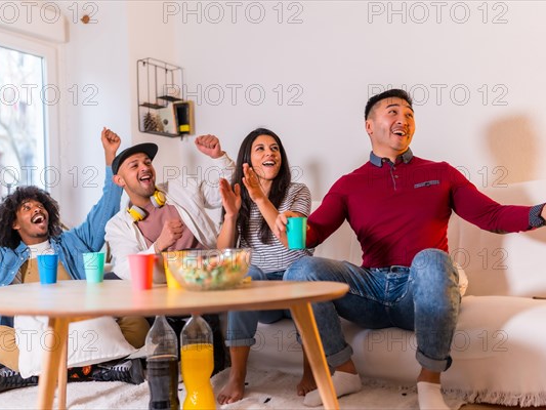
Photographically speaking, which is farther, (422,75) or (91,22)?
(91,22)

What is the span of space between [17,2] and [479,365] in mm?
2902

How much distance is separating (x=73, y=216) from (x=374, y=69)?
1.89 m

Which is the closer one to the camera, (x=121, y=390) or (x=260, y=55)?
(x=121, y=390)

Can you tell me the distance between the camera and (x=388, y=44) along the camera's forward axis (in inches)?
116

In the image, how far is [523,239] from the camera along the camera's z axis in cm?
232

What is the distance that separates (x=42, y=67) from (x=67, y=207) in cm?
81

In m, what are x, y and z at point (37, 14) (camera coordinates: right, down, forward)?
(-1.29, -1.04, 3.45)

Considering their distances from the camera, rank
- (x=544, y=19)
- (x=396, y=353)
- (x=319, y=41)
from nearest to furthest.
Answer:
(x=396, y=353), (x=544, y=19), (x=319, y=41)

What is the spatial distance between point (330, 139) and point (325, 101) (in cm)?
19

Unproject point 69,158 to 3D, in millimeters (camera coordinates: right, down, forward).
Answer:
(-1189, -272, 3672)

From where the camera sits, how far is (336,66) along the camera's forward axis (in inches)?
122

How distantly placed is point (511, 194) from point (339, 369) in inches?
38.0

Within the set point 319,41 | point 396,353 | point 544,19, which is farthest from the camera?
point 319,41

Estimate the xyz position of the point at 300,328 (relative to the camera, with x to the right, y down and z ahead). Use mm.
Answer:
(64, 285, 1461)

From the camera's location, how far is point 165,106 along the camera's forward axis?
143 inches

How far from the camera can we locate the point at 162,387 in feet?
6.18

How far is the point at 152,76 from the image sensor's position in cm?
356

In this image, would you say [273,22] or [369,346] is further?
[273,22]

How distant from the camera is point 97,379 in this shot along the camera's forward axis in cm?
229

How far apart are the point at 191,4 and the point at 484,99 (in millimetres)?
1795

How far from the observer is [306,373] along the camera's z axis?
2119 millimetres

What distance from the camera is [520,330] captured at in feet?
6.02
